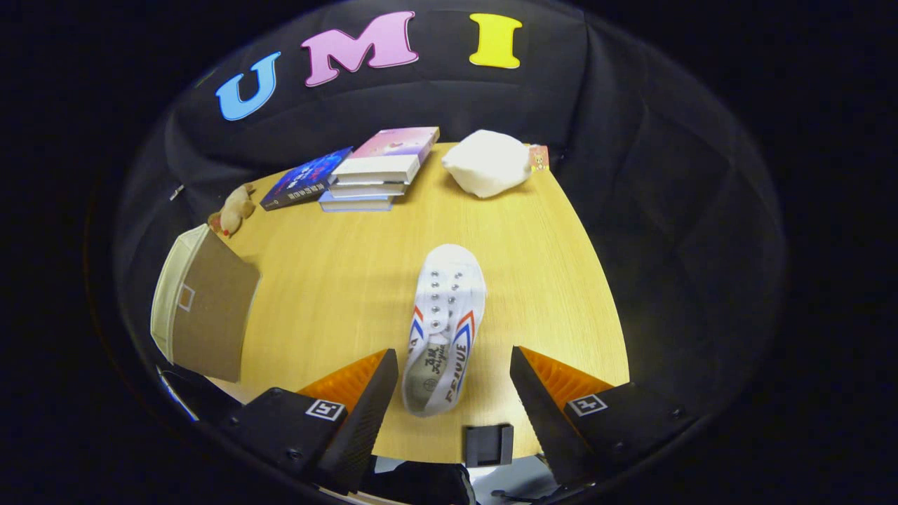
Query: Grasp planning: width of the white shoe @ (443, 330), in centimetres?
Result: Close to 6.8cm.
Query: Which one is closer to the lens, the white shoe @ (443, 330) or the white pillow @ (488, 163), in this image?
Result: The white shoe is nearer.
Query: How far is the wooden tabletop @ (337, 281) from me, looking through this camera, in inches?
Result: 13.1in.
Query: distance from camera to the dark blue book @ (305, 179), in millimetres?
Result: Somewhere near 437mm.
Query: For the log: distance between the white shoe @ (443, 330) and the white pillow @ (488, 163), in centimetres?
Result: Straight line: 31.5cm.
